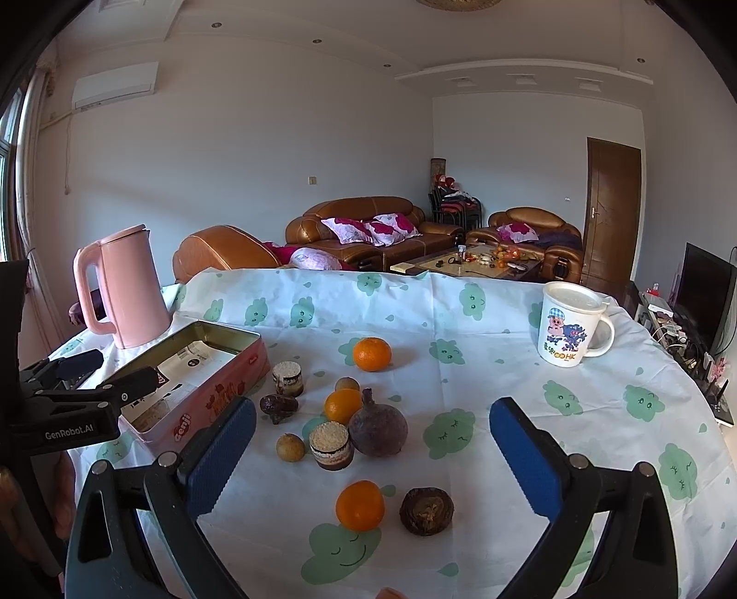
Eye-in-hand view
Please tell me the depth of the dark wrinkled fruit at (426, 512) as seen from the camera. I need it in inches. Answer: ~6.1 in
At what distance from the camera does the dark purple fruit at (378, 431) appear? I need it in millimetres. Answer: ~206 mm
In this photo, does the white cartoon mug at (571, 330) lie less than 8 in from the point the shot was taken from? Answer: no
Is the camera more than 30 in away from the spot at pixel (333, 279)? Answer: no
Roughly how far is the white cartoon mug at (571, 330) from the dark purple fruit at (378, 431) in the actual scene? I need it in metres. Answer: ~0.274 m
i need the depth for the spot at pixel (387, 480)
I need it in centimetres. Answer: ~20.3 cm
